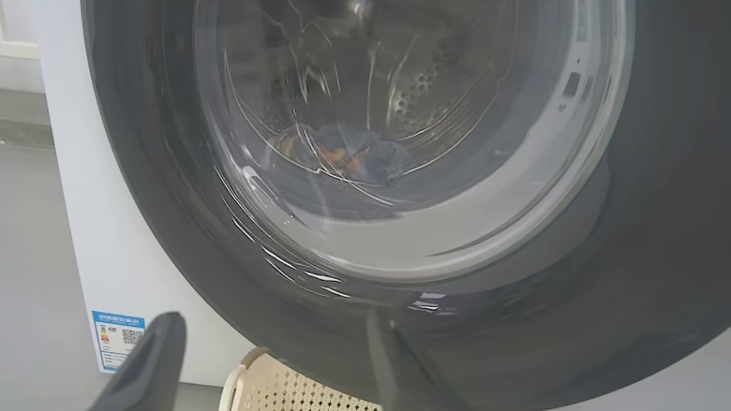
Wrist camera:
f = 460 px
(1) i need the depth for point (120,198)
Solution: About 45.4cm
(2) distance camera point (190,12)
Solution: About 39.1cm
(3) From the camera's point of view, is point (191,173) or point (666,306) farther away?
Solution: Point (191,173)
